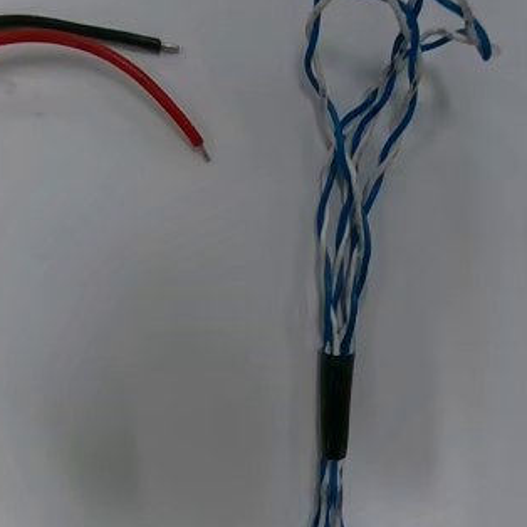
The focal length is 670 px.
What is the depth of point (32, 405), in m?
0.119
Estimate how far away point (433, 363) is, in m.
0.120
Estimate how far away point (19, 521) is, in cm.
12.3
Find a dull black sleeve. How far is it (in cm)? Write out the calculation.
Location: (338, 403)
Endpoints: (331, 461), (336, 357)
Size in pixels = √((336 - 331)² + (461 - 357)²) = 104 px
Real size ≈ 2.0 cm
Depth = focal length × real size / size in pixels = 670 × 2.0 / 104 = 12.9 cm
